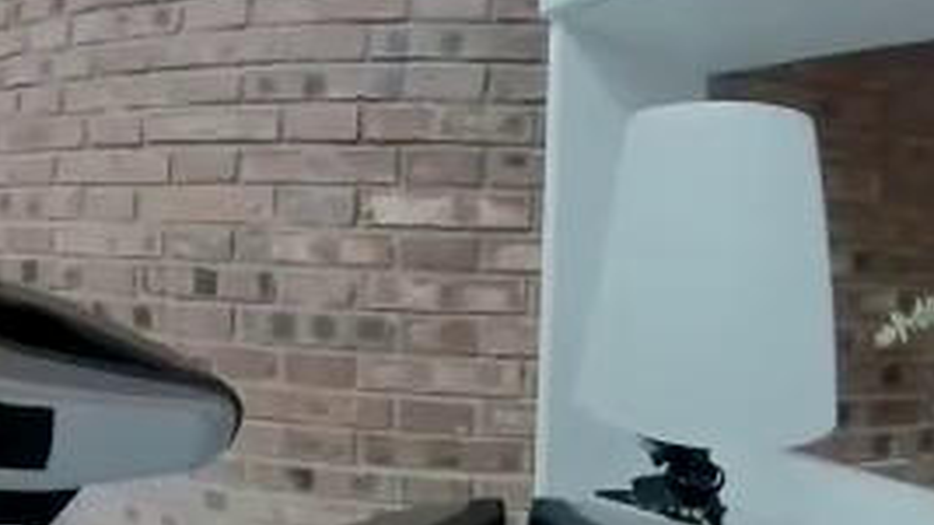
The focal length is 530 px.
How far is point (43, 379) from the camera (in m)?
0.105
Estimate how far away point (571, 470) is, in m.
0.495
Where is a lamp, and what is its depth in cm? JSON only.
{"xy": [715, 316], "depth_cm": 24.7}
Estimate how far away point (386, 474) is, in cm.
72.9
